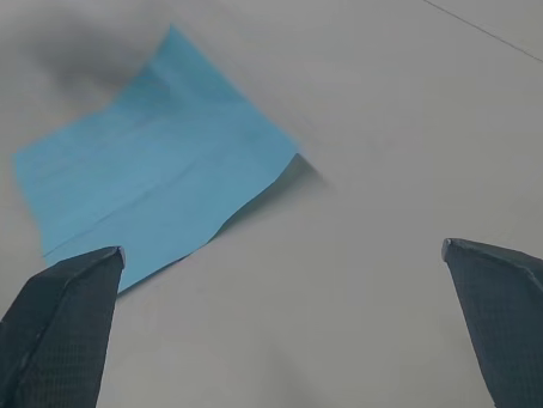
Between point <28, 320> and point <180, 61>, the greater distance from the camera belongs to point <180, 61>.
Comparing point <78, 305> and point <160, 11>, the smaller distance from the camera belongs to point <78, 305>.
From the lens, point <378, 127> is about 23.5 centimeters away.
